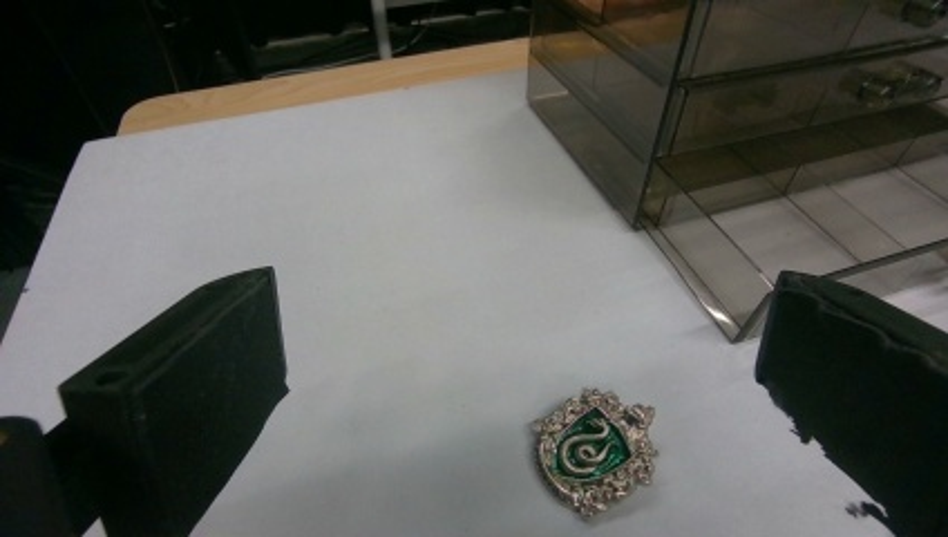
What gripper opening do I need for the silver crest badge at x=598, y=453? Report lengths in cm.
3.9 centimeters
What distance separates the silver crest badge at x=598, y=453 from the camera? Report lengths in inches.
5.8 inches
